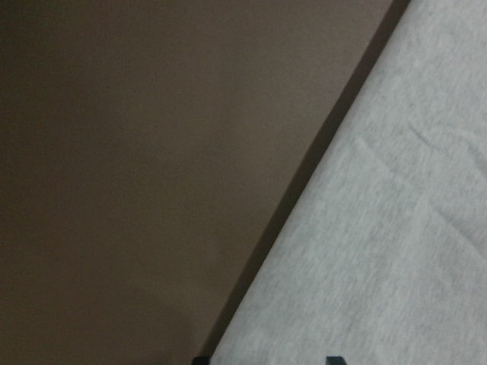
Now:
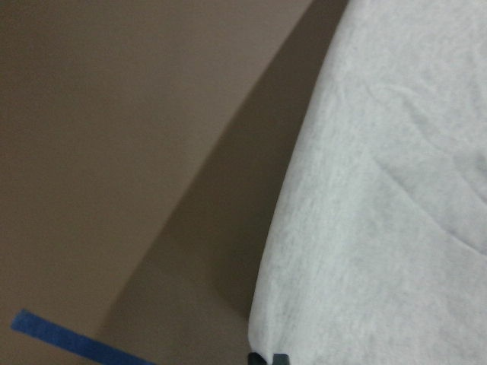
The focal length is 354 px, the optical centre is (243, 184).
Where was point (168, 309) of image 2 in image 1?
out of view
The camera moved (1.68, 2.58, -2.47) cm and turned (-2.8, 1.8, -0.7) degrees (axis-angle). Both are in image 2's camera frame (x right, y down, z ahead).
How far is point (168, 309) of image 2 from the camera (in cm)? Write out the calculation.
Same point in image 1: out of view, so can't triangulate
Depth by eye ≈ 19.0 cm
